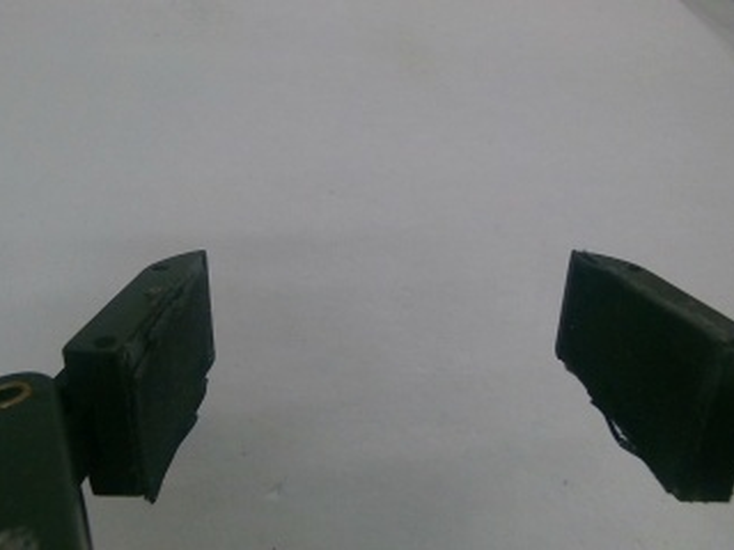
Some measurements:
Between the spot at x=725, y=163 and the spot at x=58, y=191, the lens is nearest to the spot at x=58, y=191.
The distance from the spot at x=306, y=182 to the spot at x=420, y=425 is 105 millimeters.
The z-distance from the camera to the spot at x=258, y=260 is 171 millimeters.
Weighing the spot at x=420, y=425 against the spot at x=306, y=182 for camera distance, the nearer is the spot at x=420, y=425.
